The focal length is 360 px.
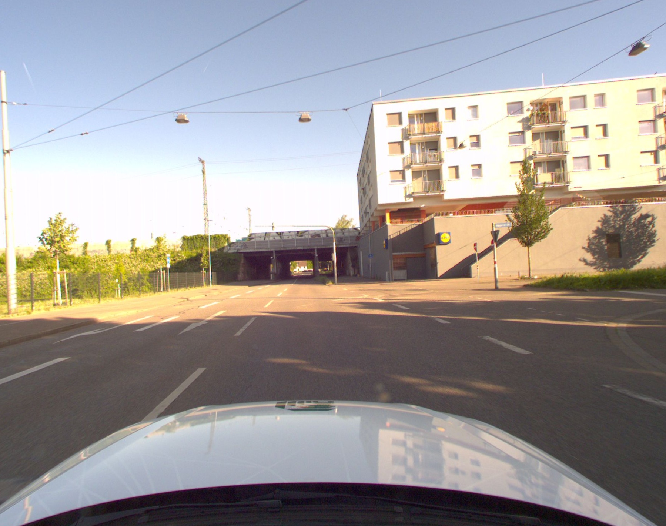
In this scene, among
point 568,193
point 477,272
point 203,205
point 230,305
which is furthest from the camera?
point 203,205

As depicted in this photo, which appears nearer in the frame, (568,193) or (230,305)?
(230,305)

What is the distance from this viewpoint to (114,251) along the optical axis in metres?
65.1

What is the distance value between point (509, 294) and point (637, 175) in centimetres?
2836

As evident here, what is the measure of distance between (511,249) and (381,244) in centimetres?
1254

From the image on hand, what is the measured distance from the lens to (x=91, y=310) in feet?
54.8

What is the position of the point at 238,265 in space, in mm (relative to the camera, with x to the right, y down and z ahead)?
(-17064, 511, 62443)

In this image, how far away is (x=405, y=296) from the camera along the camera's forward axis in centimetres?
1744

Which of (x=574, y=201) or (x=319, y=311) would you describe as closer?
(x=319, y=311)

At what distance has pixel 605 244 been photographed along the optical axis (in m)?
32.3

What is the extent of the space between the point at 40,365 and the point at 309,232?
61.0m

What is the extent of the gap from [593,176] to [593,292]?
973 inches

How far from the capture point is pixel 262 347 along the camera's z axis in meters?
7.15

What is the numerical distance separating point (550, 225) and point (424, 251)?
11.5 m

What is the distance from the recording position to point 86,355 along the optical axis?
702 centimetres

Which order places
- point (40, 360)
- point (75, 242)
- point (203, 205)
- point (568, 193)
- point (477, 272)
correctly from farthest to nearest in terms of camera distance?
point (203, 205)
point (568, 193)
point (477, 272)
point (75, 242)
point (40, 360)

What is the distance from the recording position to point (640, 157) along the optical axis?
35.4 meters

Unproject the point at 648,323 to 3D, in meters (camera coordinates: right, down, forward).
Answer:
(7.16, 1.38, 8.96)

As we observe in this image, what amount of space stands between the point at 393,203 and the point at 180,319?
2727 cm

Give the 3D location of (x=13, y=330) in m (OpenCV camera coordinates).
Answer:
(-9.99, 2.09, 10.32)

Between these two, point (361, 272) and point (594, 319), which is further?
point (361, 272)

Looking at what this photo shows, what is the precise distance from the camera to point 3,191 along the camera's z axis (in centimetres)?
1366

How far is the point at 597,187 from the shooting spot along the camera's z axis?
117 feet
